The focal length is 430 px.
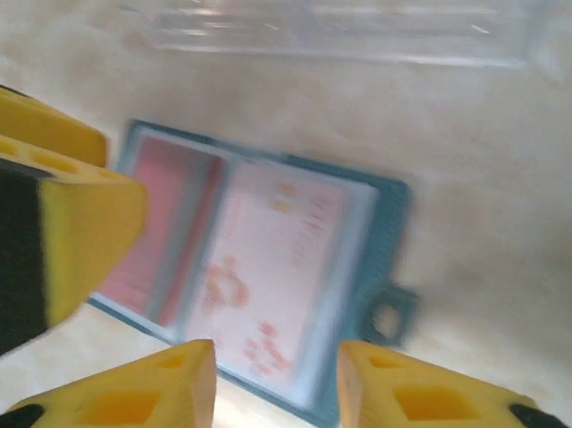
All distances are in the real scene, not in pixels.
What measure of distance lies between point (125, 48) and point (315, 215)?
17.0 centimetres

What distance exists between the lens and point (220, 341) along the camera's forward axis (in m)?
0.19

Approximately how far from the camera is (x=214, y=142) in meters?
0.22

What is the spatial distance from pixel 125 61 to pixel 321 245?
17.4cm

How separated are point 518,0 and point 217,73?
142mm

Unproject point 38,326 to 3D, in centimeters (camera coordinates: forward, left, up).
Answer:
(9.0, 5.3, -2.4)

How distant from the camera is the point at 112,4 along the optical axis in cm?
26.9

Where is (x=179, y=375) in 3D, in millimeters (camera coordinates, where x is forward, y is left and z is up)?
(73, 18, -28)

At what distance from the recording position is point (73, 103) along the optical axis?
26.8 cm

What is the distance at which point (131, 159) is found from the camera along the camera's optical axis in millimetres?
233

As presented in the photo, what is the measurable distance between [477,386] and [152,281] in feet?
0.56

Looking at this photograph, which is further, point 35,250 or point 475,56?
point 475,56

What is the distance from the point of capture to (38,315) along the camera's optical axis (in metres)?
0.09

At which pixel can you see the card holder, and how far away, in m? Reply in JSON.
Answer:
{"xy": [389, 207], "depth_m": 0.170}

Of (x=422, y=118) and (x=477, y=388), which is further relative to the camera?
(x=422, y=118)

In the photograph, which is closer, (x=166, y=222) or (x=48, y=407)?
(x=48, y=407)

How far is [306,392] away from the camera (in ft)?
0.56

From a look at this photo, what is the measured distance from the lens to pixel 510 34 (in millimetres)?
170
